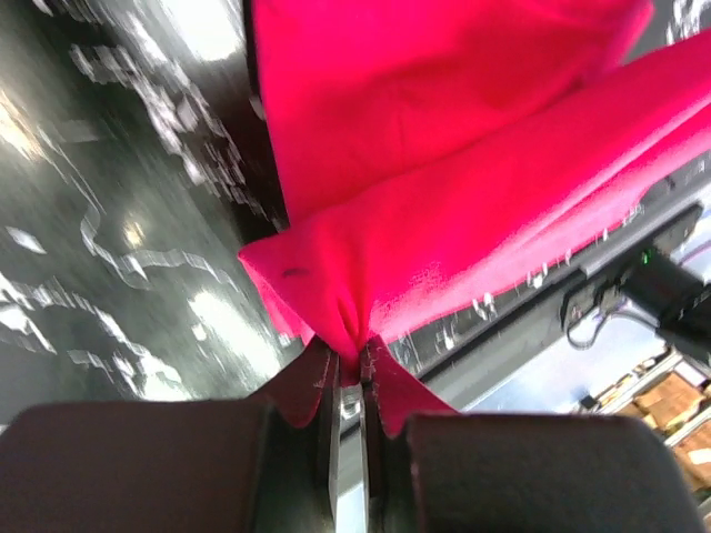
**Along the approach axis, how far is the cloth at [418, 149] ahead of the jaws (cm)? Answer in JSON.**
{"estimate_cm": 8.5}

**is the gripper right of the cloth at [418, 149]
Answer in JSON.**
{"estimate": false}

